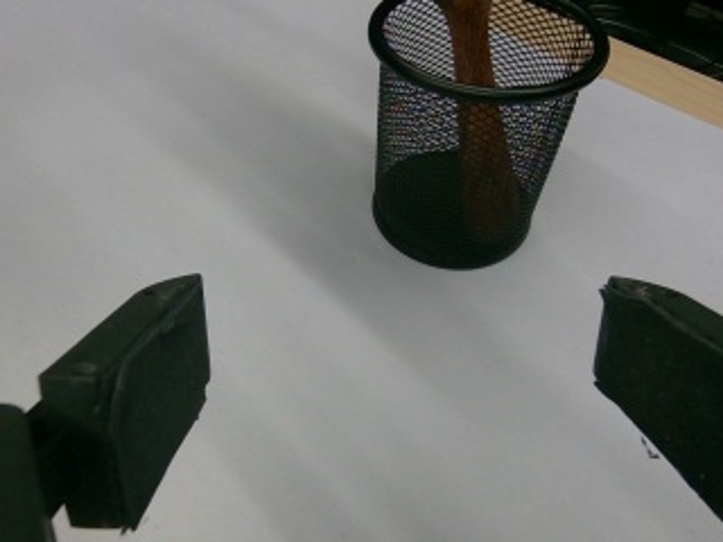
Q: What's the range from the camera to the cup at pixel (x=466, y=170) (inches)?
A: Around 7.6in.
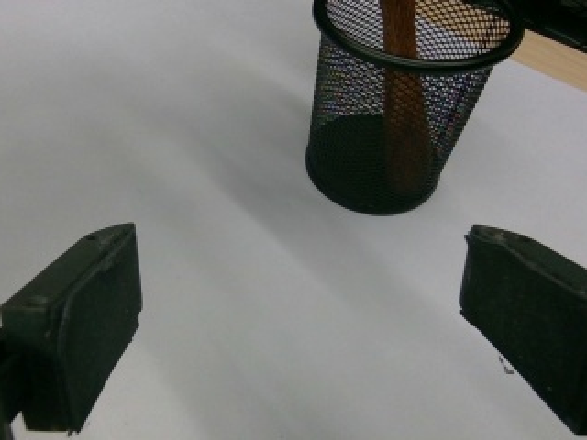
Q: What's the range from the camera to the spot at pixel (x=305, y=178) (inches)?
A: Around 9.7in.
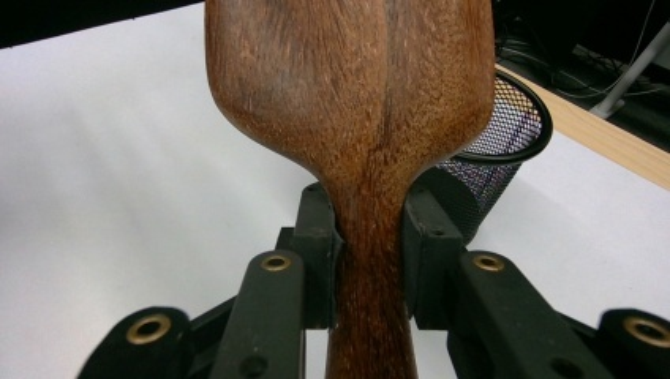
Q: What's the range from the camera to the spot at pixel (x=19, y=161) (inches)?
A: Around 10.6in.
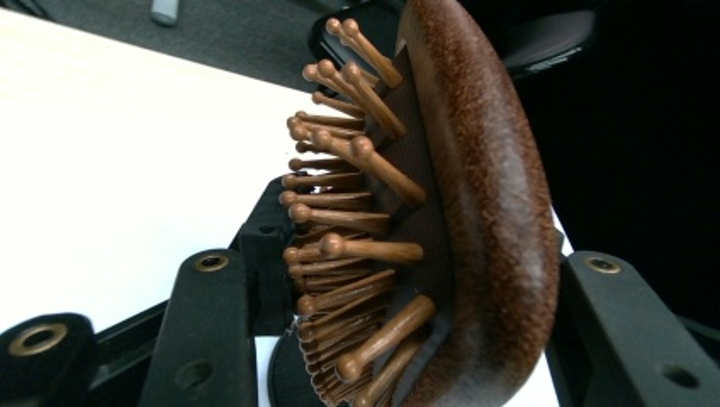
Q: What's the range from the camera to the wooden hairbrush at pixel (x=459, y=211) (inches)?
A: Around 2.3in.
